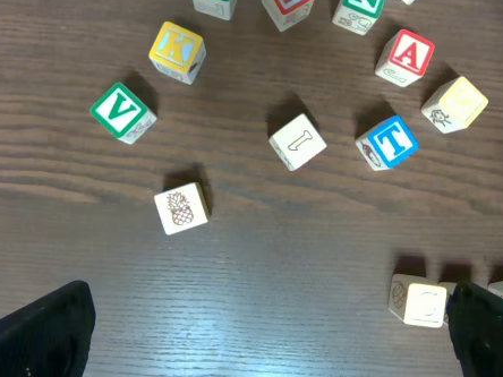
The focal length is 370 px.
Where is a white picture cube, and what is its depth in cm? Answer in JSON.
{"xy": [296, 140], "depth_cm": 26.8}
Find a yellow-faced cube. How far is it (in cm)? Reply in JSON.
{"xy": [454, 105], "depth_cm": 28.0}
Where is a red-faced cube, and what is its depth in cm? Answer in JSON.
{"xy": [402, 66], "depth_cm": 27.7}
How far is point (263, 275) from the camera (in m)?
0.292
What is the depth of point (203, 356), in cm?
28.6
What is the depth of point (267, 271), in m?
0.292
